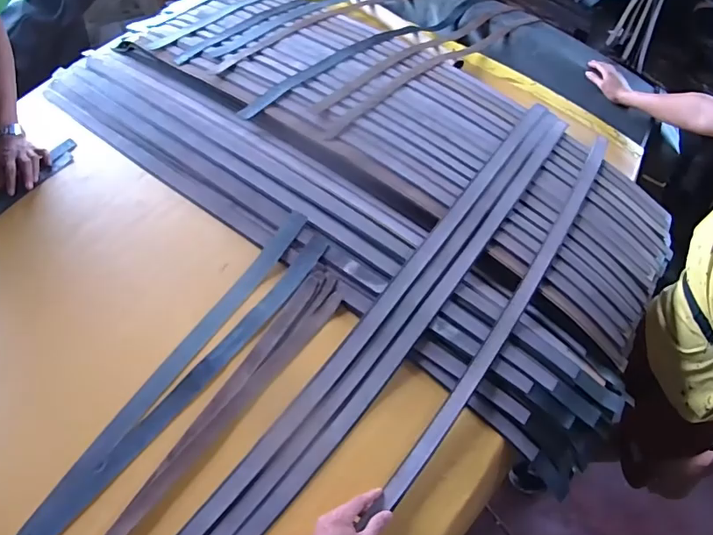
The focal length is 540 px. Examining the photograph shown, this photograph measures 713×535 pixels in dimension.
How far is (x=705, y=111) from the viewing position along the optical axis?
34.87 inches

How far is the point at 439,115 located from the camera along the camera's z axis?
38.95 inches

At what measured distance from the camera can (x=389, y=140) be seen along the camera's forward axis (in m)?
0.952

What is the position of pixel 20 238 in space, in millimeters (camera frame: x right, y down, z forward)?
(-566, -64, 792)

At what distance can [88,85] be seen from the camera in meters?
0.995

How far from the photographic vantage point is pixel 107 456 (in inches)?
24.23

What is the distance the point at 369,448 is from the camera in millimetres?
678

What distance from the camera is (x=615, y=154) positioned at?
1.101 metres

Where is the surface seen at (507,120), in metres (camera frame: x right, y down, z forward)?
(0.301, -0.293, 1.013)

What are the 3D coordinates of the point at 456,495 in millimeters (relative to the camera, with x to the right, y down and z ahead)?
(136, 291, 651)

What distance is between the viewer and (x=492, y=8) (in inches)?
52.10

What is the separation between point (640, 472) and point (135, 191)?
1.135 metres

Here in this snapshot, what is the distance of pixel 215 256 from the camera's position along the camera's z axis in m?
0.818

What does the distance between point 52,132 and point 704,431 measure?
1.391m
